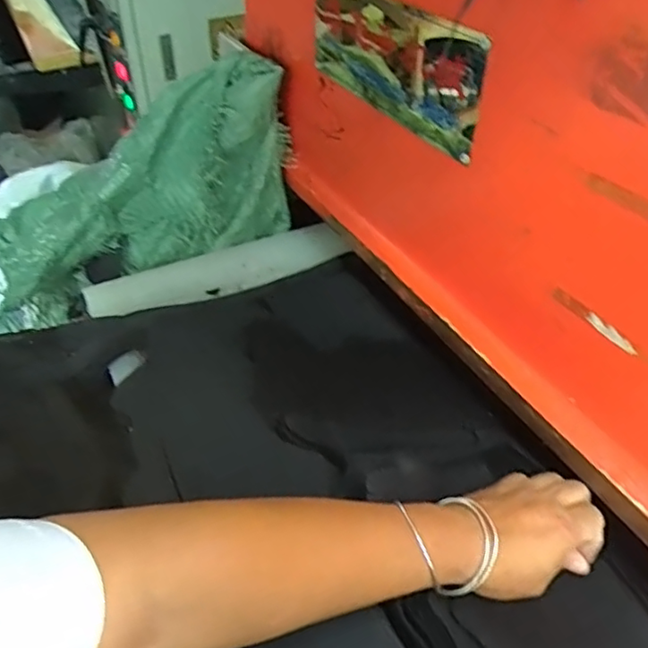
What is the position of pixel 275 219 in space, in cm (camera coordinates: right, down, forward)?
(-6.7, -14.3, 83.2)

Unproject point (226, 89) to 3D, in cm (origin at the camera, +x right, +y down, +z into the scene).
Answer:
(-11.8, -28.5, 73.4)

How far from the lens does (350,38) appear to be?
778mm

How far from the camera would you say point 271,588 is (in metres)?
0.34

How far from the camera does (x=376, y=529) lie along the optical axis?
15.60 inches

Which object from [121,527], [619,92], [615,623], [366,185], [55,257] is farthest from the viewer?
[55,257]

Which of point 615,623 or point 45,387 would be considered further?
point 45,387

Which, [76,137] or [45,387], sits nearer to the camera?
[45,387]

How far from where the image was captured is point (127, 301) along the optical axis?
2.406 feet

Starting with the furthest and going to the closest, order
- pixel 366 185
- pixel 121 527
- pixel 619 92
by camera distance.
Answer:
1. pixel 366 185
2. pixel 619 92
3. pixel 121 527

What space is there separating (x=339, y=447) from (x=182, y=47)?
36.44 inches

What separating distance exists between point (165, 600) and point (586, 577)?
12.64 inches

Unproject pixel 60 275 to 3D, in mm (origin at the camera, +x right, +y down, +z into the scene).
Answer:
(-332, -61, 753)

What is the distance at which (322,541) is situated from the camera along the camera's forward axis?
1.220ft

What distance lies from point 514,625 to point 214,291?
1.541ft

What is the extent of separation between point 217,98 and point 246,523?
56.8cm

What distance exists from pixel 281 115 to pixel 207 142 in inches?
4.18

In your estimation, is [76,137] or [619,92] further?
[76,137]

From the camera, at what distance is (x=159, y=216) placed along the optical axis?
803mm

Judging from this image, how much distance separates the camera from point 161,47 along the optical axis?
43.37 inches

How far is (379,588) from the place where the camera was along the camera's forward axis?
0.39 m

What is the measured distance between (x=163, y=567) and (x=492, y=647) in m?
0.23

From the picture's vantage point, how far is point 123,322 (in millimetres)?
672
